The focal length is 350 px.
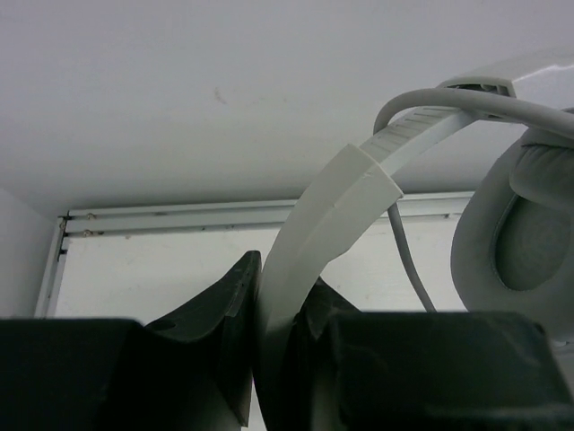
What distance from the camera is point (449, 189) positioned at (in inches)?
23.84

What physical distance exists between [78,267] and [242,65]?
391 millimetres

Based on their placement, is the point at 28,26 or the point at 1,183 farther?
the point at 1,183

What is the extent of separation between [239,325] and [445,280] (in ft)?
1.65

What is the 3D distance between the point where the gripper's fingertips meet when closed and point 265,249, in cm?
39.2

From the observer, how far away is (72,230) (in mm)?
566

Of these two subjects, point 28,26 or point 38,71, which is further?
point 38,71

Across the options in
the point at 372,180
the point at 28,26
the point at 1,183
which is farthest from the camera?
the point at 1,183

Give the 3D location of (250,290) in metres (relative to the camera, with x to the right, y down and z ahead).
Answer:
(-0.011, 0.021, 0.104)

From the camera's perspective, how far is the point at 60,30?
1.064 feet

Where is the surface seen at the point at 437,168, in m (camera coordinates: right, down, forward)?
(0.234, -0.082, 0.552)

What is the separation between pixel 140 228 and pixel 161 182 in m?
0.08

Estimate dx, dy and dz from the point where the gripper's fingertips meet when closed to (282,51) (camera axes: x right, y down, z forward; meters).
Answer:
(-0.002, -0.189, 0.207)

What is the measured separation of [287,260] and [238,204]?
496 mm

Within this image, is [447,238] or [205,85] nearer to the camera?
[205,85]

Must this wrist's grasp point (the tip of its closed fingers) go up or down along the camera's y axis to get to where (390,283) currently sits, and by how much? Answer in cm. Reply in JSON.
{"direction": "down", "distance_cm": 7.7}

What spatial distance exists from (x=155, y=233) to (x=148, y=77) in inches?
10.10

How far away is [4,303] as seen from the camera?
513mm

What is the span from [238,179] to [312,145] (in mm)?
135

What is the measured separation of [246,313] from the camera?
95mm

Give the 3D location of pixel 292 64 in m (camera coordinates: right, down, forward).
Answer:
(0.004, -0.166, 0.371)

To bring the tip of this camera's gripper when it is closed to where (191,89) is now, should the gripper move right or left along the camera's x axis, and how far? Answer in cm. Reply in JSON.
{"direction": "left", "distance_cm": 10.5}

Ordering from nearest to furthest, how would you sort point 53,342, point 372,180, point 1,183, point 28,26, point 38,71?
point 53,342, point 372,180, point 28,26, point 38,71, point 1,183

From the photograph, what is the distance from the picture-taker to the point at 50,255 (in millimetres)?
566

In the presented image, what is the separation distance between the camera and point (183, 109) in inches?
16.49

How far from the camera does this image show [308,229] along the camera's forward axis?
0.314ft

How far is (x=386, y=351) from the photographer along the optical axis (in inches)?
1.24
